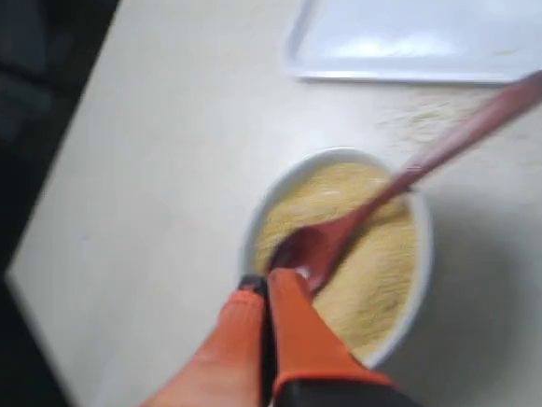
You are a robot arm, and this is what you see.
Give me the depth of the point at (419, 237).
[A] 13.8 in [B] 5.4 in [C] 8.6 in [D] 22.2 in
C
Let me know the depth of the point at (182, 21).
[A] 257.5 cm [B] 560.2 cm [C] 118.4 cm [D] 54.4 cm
D
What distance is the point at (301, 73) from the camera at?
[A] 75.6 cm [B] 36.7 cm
B
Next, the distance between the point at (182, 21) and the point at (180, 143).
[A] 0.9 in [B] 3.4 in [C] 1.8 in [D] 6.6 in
D
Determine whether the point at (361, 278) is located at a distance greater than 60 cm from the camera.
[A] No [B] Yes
A
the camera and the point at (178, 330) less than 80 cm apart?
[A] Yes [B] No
A
